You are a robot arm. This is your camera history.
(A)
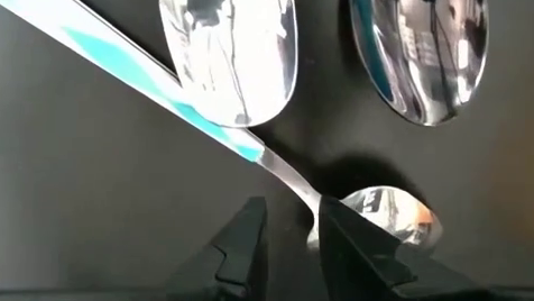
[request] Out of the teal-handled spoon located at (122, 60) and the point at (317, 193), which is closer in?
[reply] the teal-handled spoon located at (122, 60)
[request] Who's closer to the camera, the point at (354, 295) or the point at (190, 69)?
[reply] the point at (354, 295)
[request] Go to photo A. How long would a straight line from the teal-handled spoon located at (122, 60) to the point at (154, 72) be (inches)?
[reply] 0.4 inches
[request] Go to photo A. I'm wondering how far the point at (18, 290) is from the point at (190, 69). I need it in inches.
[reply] 5.8 inches
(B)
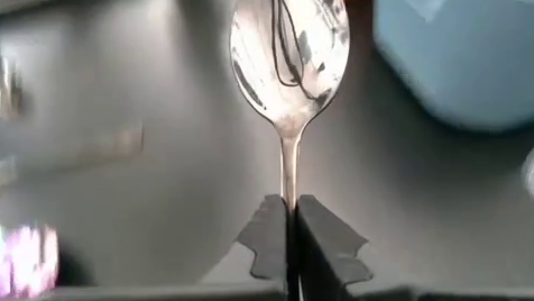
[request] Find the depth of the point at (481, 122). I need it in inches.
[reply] 10.4 inches
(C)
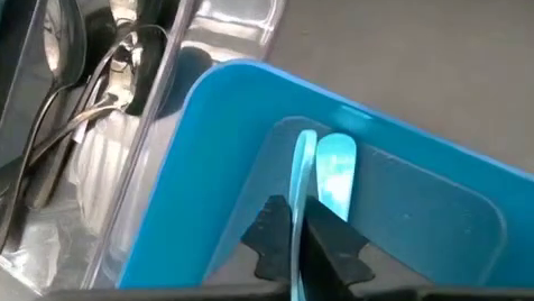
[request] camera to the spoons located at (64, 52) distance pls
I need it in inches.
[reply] 7.8 inches
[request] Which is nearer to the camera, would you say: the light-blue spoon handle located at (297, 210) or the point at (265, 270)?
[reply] the point at (265, 270)
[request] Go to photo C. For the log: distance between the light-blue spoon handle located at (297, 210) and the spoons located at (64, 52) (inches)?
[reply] 6.8 inches
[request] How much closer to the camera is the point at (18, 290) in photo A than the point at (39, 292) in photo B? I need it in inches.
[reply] 1.6 inches
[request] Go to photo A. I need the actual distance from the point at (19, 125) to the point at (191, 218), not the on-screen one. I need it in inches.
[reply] 2.7 inches
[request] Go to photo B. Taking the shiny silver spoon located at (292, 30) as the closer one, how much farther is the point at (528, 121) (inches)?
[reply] 6.5 inches
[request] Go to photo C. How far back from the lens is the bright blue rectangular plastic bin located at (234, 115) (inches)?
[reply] 5.5 inches
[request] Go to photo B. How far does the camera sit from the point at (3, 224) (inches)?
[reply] 9.8 inches
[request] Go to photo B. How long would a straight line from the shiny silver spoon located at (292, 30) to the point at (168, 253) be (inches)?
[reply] 7.0 inches
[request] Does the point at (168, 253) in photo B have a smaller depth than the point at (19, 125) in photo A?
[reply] no
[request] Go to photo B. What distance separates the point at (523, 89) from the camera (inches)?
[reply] 9.1 inches
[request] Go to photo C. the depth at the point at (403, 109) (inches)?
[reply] 6.2 inches
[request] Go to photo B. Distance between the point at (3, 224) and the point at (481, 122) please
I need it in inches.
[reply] 13.7 inches
